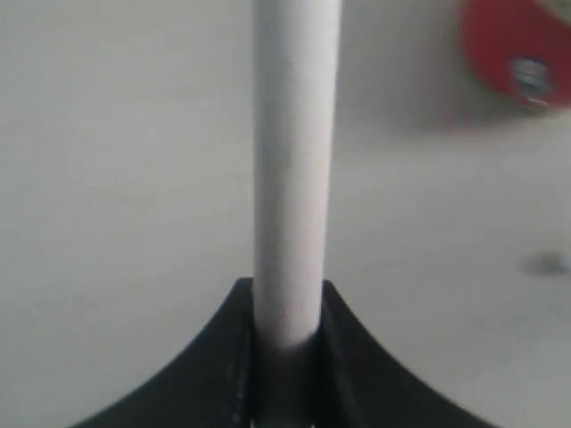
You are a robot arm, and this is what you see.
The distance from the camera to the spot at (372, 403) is 6cm.
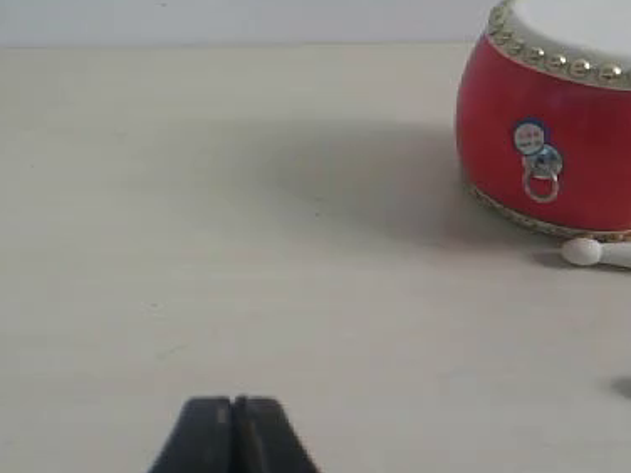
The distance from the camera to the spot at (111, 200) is 48cm.
